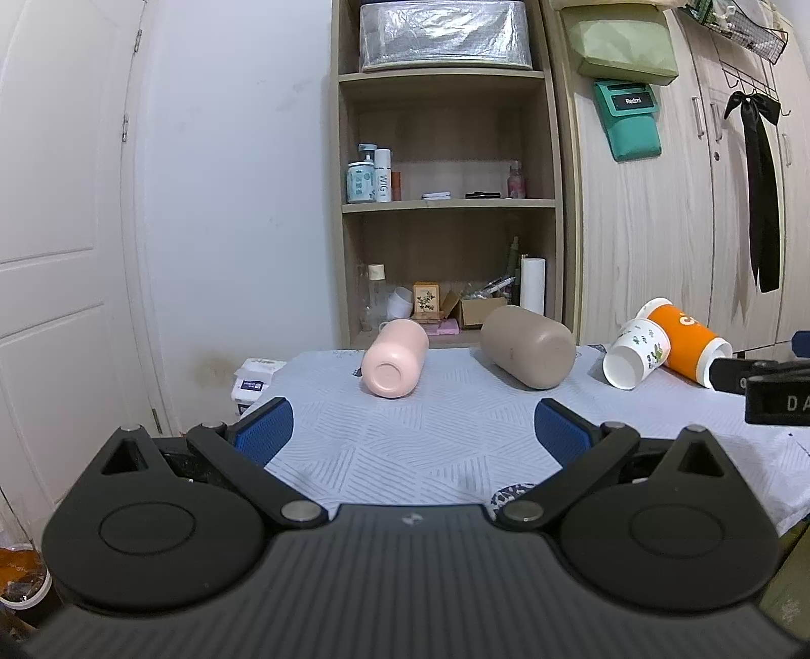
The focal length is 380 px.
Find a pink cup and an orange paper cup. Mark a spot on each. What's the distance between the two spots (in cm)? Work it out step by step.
Pink cup: at (395, 358), depth ≈ 37.3 cm
Orange paper cup: at (689, 345), depth ≈ 36.2 cm
Gap in the image plane ≈ 34.9 cm
Depth gap = 37.3 − 36.2 = 1.1 cm
Straight-line distance = √(gap in the image plane² + depth gap²) = √(34.9² + 1.1²) = 34.9 cm
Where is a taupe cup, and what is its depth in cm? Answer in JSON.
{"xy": [529, 354], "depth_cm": 37.6}
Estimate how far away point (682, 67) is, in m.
0.587
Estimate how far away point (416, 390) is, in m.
0.408
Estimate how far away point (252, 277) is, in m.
1.160
